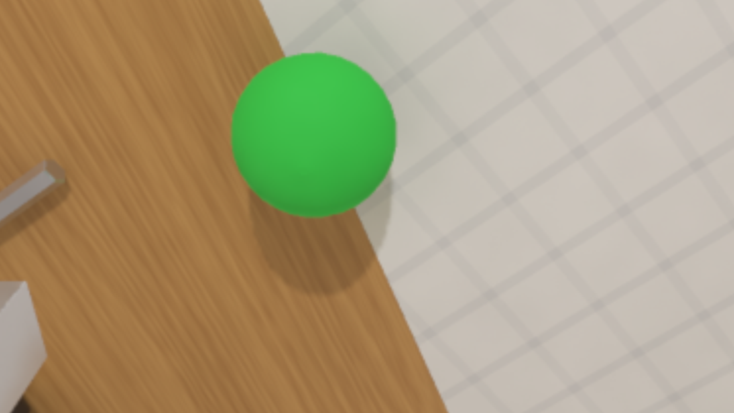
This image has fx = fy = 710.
From where this photo was taken, how far away is the ball located at (313, 134)? [cm] Format: JSON
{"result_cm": 16.5}

With the spot at (132, 217) as zero, what's the depth of the spot at (69, 396)? [cm] Format: JSON
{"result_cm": 3.7}

what depth is the spot at (225, 213) at
[cm] Format: JSON
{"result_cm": 22.4}

Compared with the spot at (272, 288), is the spot at (660, 36) closer to the camera? Format: JSON
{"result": true}

what is distance of the spot at (719, 69) to the camera
[cm] Format: JSON
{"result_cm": 19.3}

What depth does the camera see the spot at (591, 150) at? [cm] Format: JSON
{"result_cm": 20.7}

Find the distance between the ball located at (313, 134) and the spot at (132, 217). [cm] Format: JSON
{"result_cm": 8.9}

How far is it from the spot at (660, 36) over to the spot at (69, 396)? [cm] Format: JSON
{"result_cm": 23.1}

